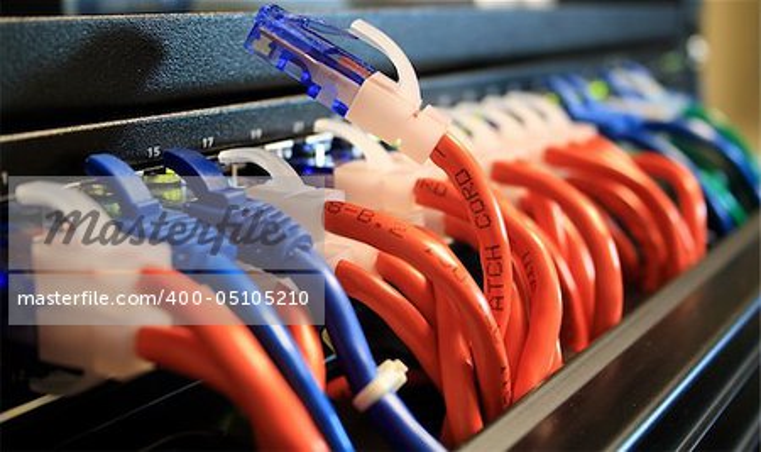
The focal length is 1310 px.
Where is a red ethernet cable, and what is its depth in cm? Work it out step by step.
Location: (535, 280)
Endpoints: (447, 183), (550, 366)
Span in the image = sqrt((550 - 447)^2 + (366 - 183)^2) = 210 px
True span: about 4.2 cm
Depth = focal length * true span / span in the image = 1310 * 4.2 / 210 = 26.2 cm
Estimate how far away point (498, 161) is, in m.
0.306
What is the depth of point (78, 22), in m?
0.240
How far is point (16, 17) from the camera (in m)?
0.233
